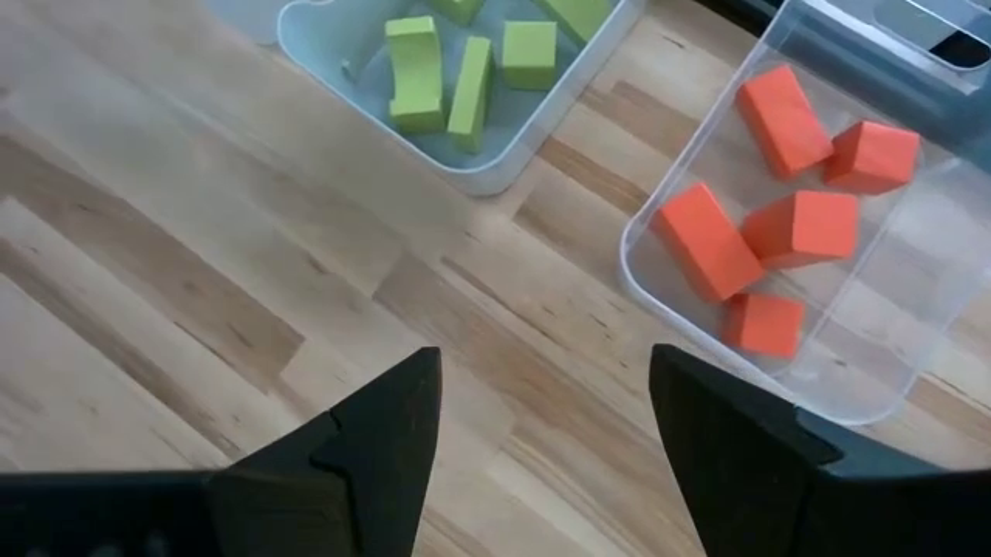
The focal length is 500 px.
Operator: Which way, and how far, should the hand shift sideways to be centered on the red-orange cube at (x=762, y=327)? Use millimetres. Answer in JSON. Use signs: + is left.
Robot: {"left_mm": -129}
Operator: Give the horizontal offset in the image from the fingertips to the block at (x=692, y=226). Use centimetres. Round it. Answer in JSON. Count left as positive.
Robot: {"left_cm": -9}
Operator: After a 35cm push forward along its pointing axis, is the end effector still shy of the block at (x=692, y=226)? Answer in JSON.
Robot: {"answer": false}
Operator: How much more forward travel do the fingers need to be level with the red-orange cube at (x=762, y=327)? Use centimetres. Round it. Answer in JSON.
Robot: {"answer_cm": 15}
